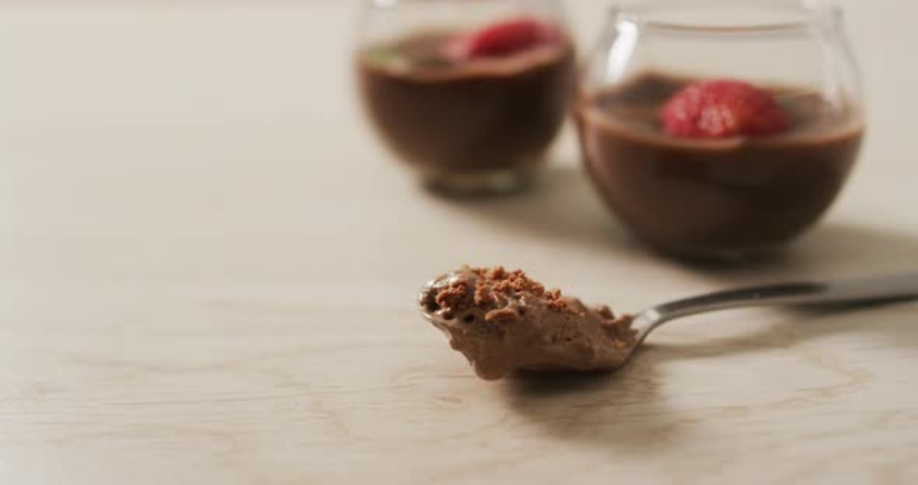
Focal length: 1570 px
- ok so the glass base at (480, 182) and the chocolate pudding at (714, 170), which one is further away from the camera in this shot
Use a full sentence.
- Between the chocolate pudding at (714, 170) and the glass base at (480, 182), the one that lies farther from the camera is the glass base.
- Is the distance from the camera to the surface at (98, 406) greater than the distance to the surface at (10, 170)?
- no
- The surface at (35, 415) — depth, in centimetres? No need to be exact. Use a full sentence.
- The z-distance from the camera to the surface at (35, 415) is 33 centimeters.
- Say how far the chocolate pudding at (714, 170) is from the glass base at (480, 182). I need it in centimetres. No need to be exact. Use a full sentence.
- As the crow flies, the chocolate pudding at (714, 170) to the glass base at (480, 182) is 10 centimeters.
- Checking: how far is the surface at (834, 160) from my camera right now, in centimetres? No need to be exact. Use a full sentence.
- In this image, the depth of the surface at (834, 160) is roughly 38 centimeters.
- need distance the surface at (834, 160) to the surface at (10, 170)
I need it in centimetres. No need to be exact. Use a full sentence.
- The surface at (10, 170) lies at a distance from the surface at (834, 160) of about 25 centimeters.
